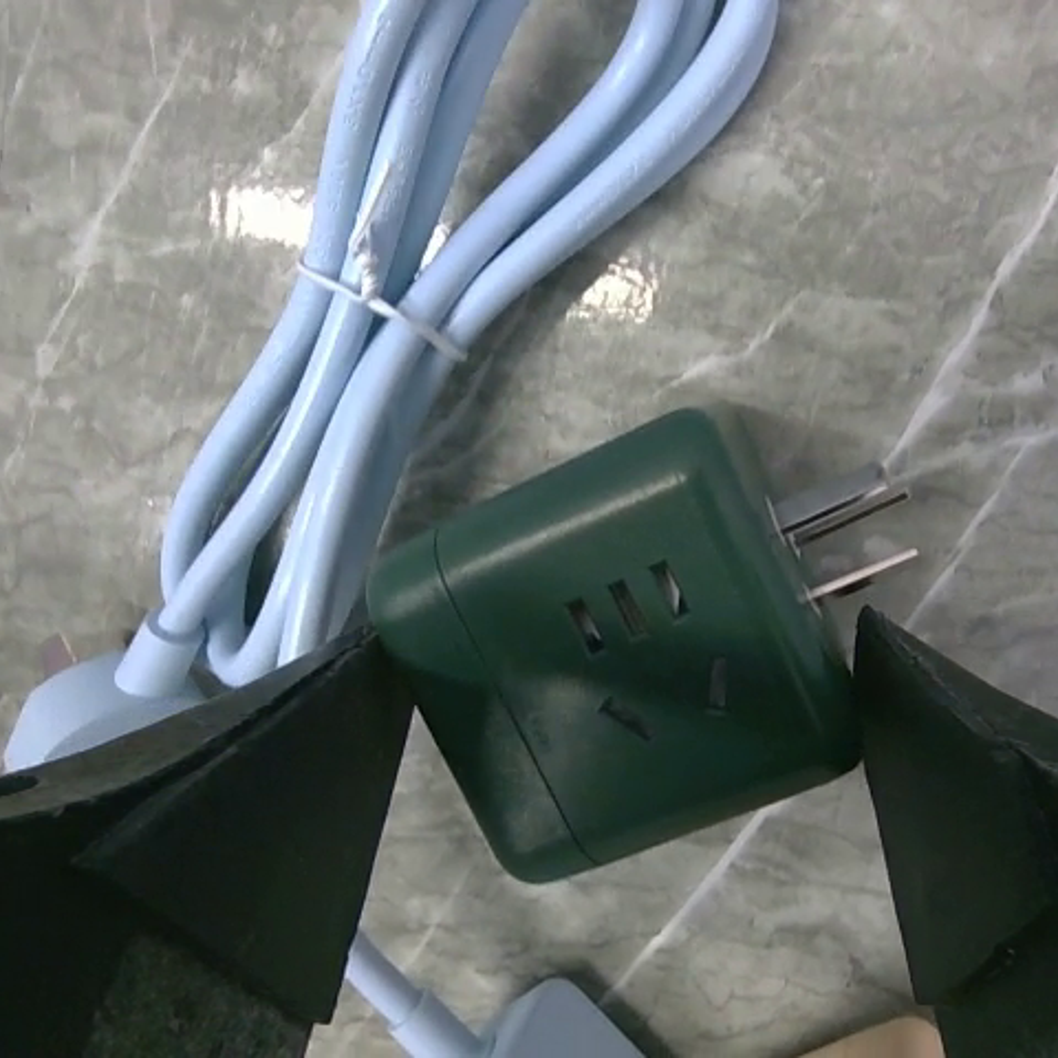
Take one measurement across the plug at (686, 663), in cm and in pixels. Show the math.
Actual size: about 5.5 cm
Edges: (587, 452), (755, 807)
Apparent size = sqrt((755 - 587)^2 + (807 - 452)^2) = 393 px
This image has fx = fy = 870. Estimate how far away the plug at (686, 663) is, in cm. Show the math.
Distance = focal length * actual size / apparent size = 870 * 5.5 / 393 = 12.2 cm
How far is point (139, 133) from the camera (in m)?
0.174
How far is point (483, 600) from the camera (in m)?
0.120
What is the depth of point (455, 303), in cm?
14.8
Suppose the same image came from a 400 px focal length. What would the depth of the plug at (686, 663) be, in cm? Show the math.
Distance = focal length * actual size / apparent size = 400 * 5.5 / 393 = 5.6 cm
